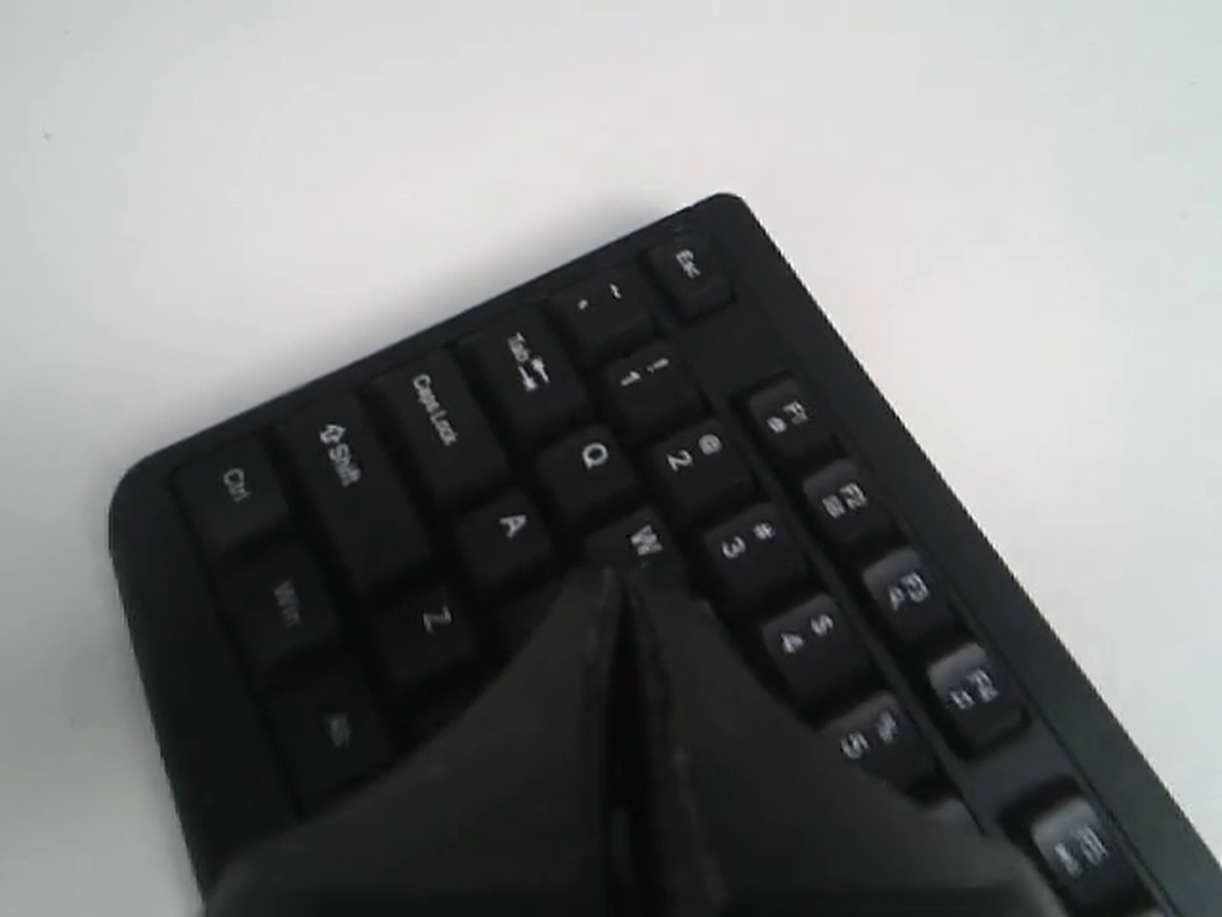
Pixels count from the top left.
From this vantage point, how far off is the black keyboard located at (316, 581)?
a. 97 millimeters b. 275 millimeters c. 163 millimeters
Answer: c.
